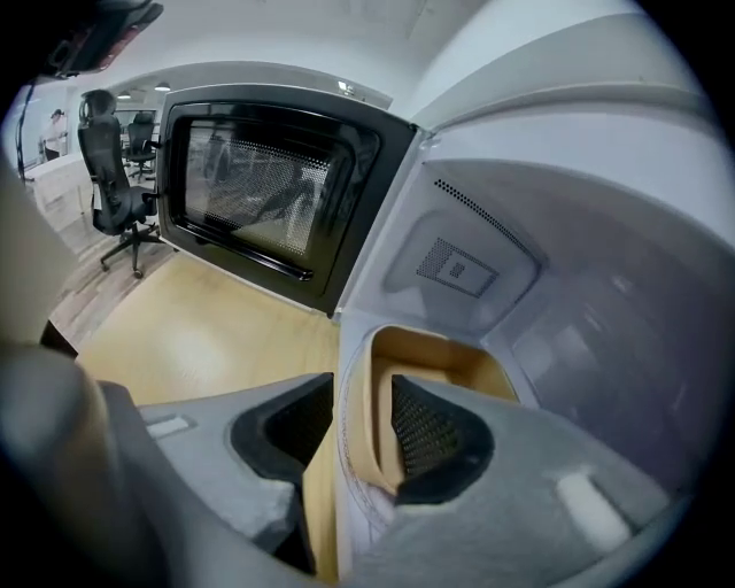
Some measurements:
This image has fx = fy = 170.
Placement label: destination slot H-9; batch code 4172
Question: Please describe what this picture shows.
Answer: The picture shows a wide-angle view of a two-jawed gripper in front of an open microwave holding a tan container, with a wooden surface and an office area visible beyond.

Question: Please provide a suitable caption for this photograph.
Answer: A gripper reaches towards a tan container inside an open microwave.

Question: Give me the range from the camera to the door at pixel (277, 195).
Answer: about 18.2 cm

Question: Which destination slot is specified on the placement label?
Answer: Slot H-9

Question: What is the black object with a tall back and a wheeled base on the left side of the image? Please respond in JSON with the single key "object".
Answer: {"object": "office chair"}

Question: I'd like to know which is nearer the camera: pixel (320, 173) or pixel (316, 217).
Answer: pixel (320, 173)

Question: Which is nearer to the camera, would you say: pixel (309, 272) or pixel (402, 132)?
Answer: pixel (402, 132)

